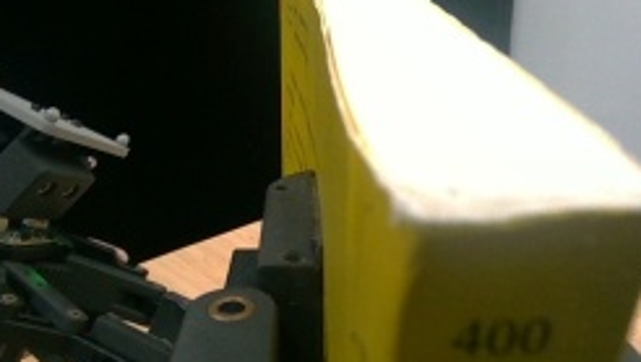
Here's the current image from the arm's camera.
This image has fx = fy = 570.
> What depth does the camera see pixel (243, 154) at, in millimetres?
Approx. 1531 mm.
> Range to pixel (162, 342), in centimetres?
Approx. 20.0 cm.
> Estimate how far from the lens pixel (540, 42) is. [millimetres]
Approx. 1904 mm.
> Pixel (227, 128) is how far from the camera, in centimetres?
Approx. 146.9 cm.
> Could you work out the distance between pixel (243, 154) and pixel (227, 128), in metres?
Approx. 0.096 m.
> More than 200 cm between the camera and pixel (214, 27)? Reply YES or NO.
NO.
